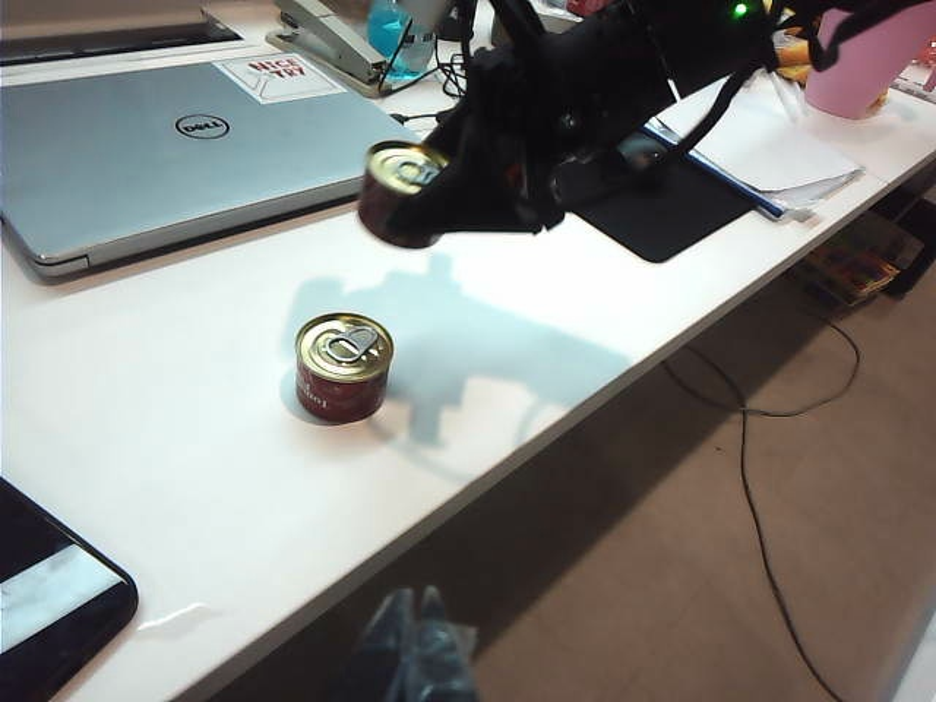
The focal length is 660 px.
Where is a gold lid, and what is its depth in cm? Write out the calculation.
Pixel: (344, 366)
Opposite edges: (296, 348), (392, 348)
Apparent span = 392 - 296 = 96 px
True span ~ 5.3 cm
Distance from the camera = focal length * true span / apparent span = 660 * 5.3 / 96 = 36.4 cm
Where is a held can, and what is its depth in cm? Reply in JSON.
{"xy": [395, 182], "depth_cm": 34.9}
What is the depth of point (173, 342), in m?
0.396
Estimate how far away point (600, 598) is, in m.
1.229
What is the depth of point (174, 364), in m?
0.384
